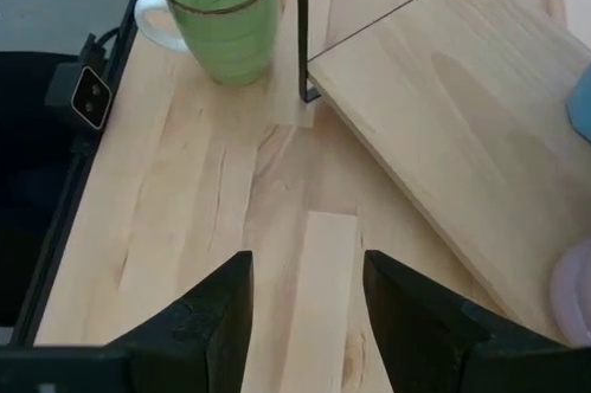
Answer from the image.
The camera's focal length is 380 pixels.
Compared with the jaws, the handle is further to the left in the image.
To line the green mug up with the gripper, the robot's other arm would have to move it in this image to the right.
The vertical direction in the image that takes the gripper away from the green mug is down.
